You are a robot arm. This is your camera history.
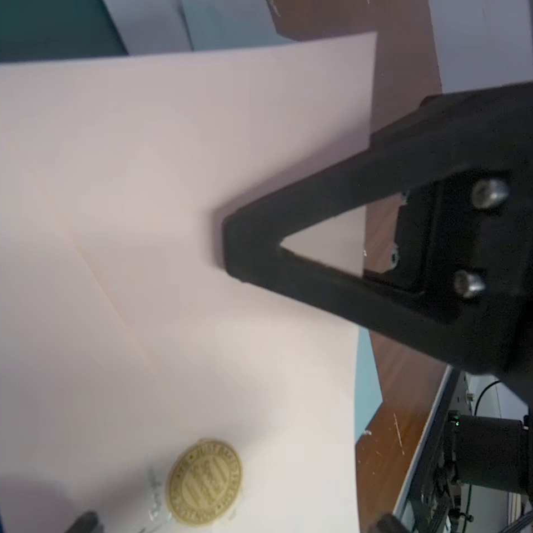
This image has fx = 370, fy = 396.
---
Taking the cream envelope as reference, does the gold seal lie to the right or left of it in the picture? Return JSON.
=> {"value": "right"}
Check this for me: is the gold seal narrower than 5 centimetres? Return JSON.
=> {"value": true}
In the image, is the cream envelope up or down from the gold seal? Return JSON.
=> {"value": "up"}
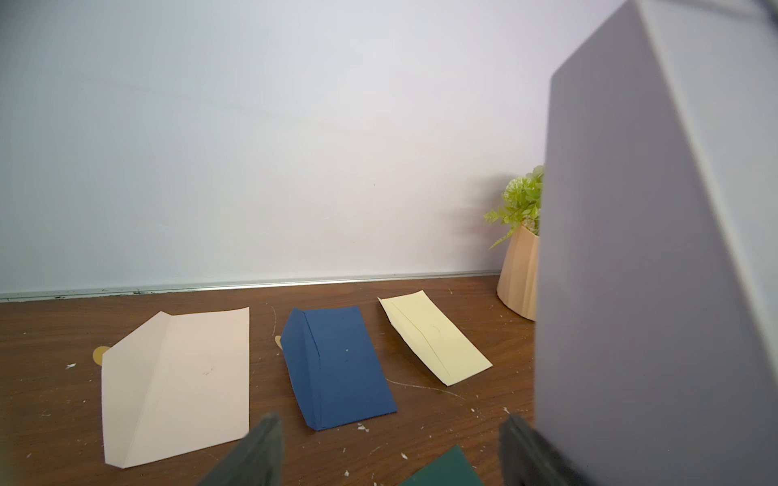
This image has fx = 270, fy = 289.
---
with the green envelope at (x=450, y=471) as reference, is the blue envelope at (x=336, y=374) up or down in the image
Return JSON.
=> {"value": "up"}
